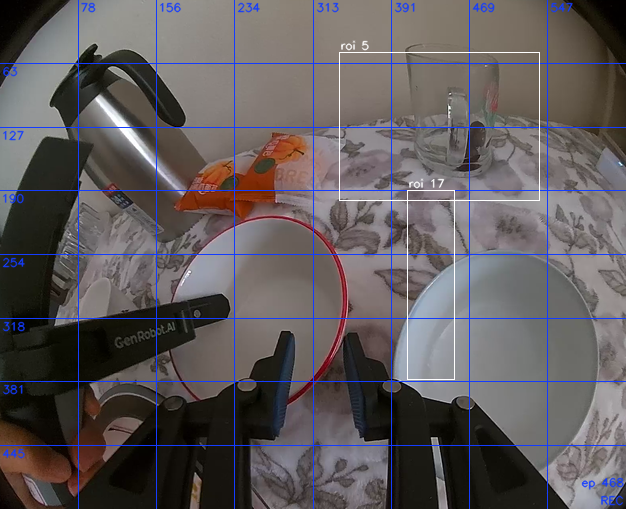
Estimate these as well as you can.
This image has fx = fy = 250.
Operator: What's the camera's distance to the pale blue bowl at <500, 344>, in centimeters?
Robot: 10.3 cm.
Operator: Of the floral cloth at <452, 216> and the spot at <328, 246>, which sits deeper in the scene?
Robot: The floral cloth at <452, 216>.
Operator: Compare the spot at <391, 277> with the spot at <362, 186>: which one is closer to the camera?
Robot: The spot at <391, 277>.
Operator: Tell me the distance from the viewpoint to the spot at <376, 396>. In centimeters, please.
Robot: 6.7 cm.
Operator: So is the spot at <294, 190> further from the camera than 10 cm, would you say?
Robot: Yes.
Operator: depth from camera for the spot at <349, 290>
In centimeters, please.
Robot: 17.0 cm.
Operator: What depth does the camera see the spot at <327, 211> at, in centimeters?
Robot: 21.3 cm.
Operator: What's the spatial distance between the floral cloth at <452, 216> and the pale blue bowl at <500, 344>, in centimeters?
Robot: 10.6 cm.
